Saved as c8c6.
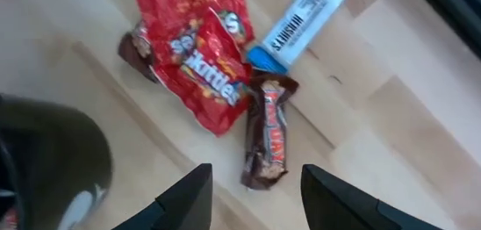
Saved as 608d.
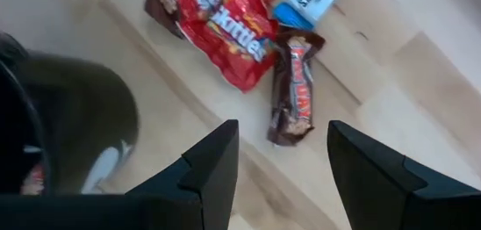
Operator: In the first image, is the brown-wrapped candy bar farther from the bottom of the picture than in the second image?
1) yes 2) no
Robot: 2) no
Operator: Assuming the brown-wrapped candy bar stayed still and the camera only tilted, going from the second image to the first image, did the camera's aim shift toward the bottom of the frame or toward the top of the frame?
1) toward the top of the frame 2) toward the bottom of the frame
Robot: 1) toward the top of the frame
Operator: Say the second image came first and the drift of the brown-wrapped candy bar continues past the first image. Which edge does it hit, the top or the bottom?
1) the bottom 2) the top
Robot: 1) the bottom
